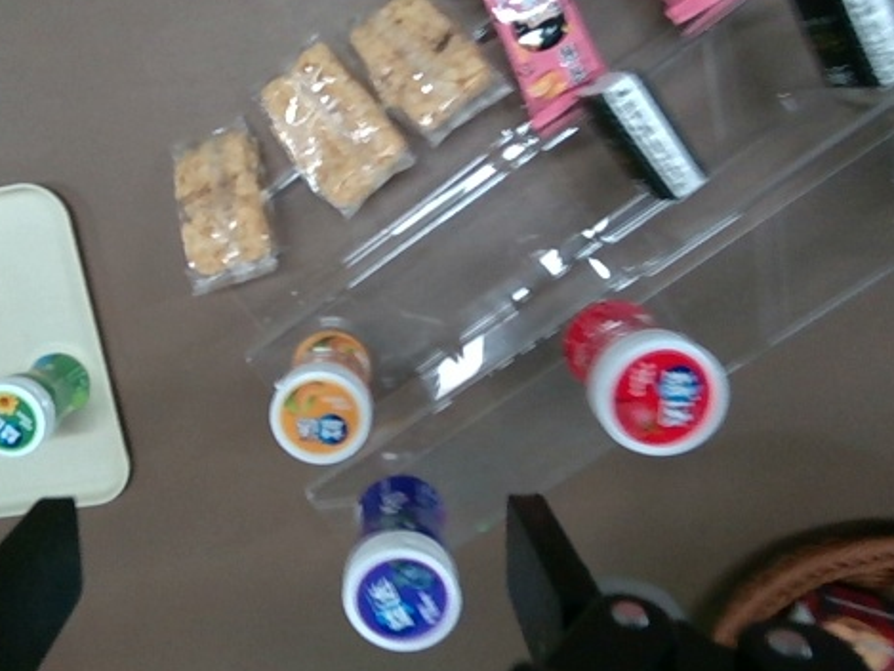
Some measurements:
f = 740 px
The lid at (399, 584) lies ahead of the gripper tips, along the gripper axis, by 0.18 metres.
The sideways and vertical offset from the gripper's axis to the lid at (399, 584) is 0.03 metres right and 0.13 metres down.
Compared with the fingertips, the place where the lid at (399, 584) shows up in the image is lower.
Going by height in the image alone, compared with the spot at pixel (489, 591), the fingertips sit higher.
